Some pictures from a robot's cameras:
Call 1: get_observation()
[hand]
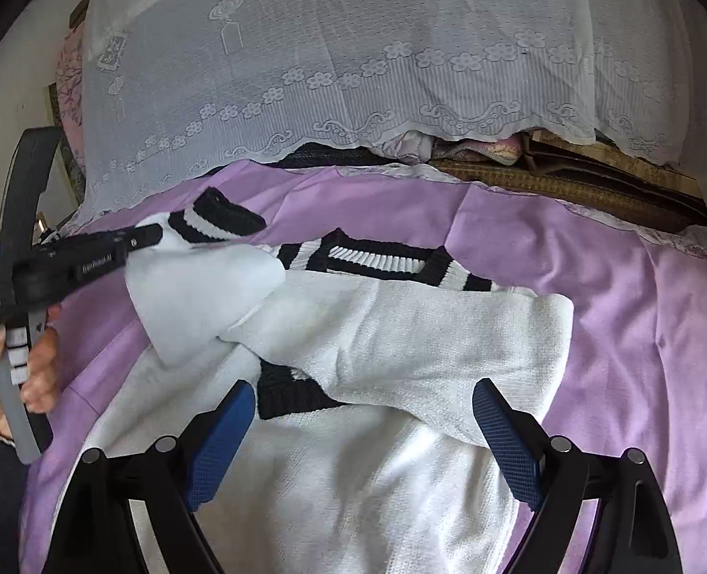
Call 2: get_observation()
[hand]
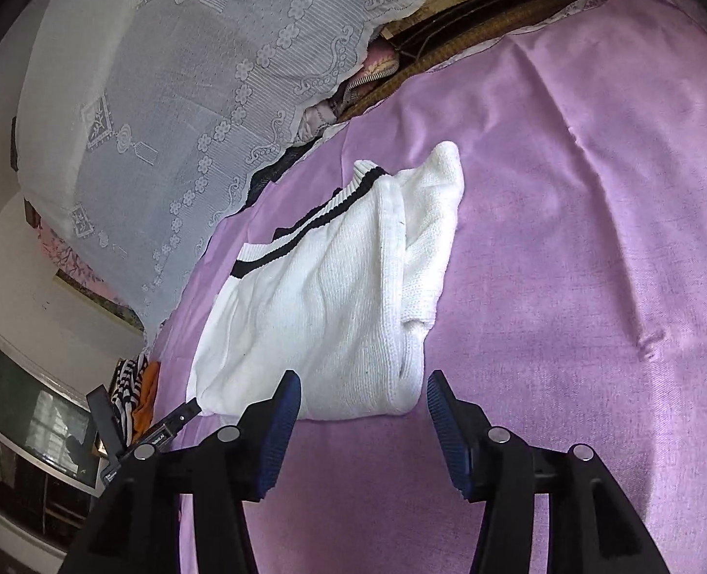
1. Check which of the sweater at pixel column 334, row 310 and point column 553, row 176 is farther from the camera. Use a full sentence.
Of the pair the sweater at pixel column 334, row 310 and point column 553, row 176, the one farther out is the sweater at pixel column 334, row 310.
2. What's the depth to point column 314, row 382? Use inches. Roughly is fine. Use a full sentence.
Judging by eye, point column 314, row 382 is 7 inches from the camera.
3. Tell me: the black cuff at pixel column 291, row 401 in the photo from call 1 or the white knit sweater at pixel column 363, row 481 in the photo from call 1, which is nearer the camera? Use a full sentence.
Weighing the black cuff at pixel column 291, row 401 in the photo from call 1 against the white knit sweater at pixel column 363, row 481 in the photo from call 1 for camera distance, the nearer is the white knit sweater.
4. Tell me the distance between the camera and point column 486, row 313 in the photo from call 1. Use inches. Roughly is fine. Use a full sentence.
The z-distance from the camera to point column 486, row 313 in the photo from call 1 is 9 inches.
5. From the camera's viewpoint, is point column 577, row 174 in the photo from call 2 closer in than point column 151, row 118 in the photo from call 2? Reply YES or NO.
YES
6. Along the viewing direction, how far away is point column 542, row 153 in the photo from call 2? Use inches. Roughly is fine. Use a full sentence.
The scene depth at point column 542, row 153 in the photo from call 2 is 6 inches.
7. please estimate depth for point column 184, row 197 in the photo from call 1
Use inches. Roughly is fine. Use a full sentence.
Point column 184, row 197 in the photo from call 1 appears at a camera distance of 20 inches.
